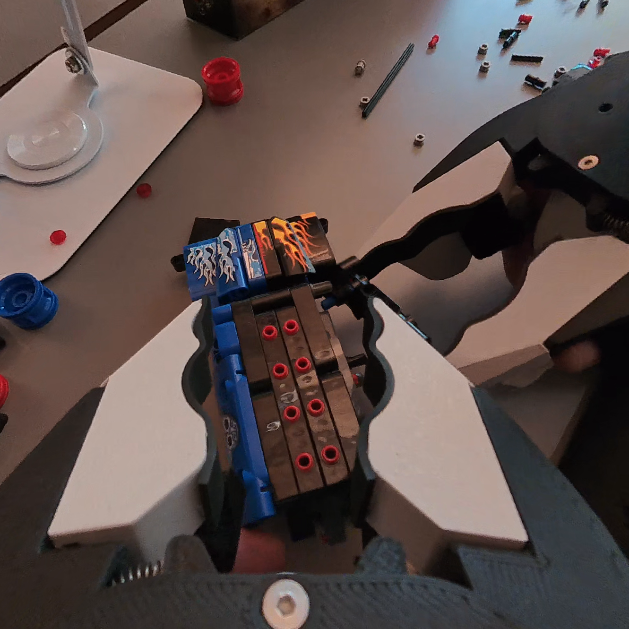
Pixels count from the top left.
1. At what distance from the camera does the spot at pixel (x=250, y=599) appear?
4.6 cm
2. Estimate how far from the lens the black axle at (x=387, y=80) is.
33.3 cm
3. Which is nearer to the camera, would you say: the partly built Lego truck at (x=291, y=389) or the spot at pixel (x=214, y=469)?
The spot at pixel (x=214, y=469)
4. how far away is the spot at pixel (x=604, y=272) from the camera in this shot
13.5 cm
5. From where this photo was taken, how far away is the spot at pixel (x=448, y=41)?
36.2 cm
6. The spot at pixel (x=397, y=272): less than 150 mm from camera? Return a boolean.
False
